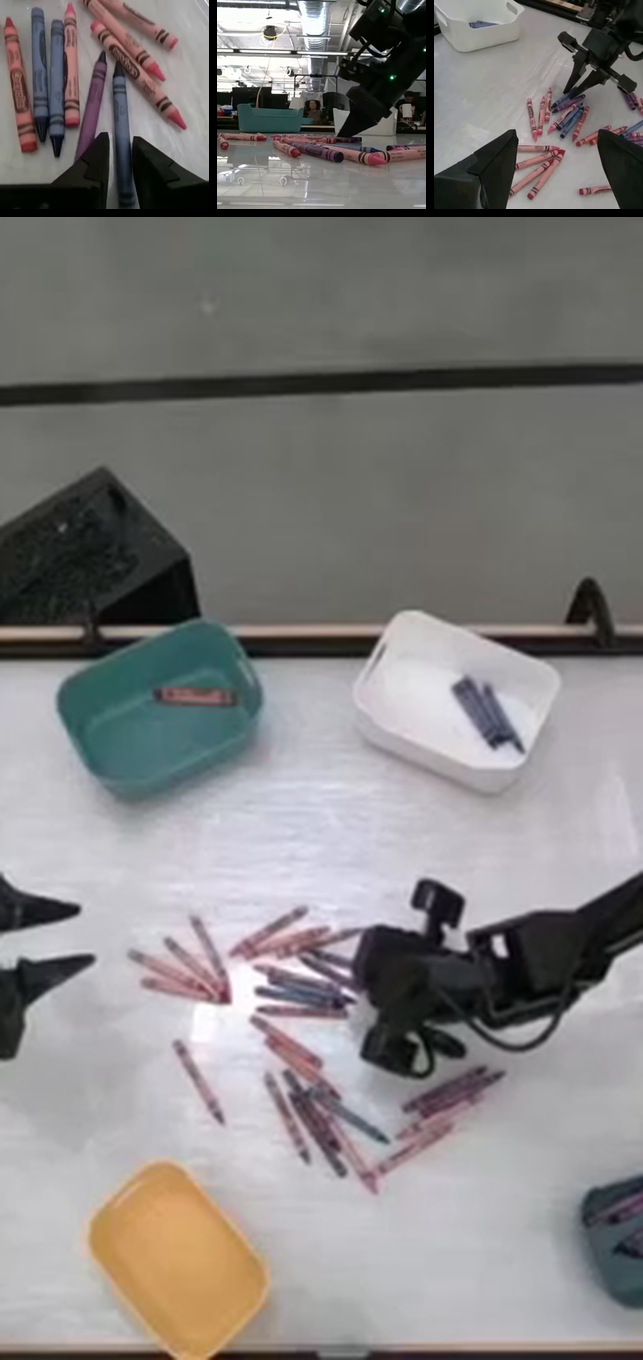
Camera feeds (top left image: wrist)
> Please report the left/right offset of the purple crayon near (91, 104) from the gripper. (Unit: cm) Leave out the unit. Positive means right.
-1.6
> How far ahead, along the approach direction, is the purple crayon near (91, 104) from the gripper fingers in cm? Leave out the unit.
1.2
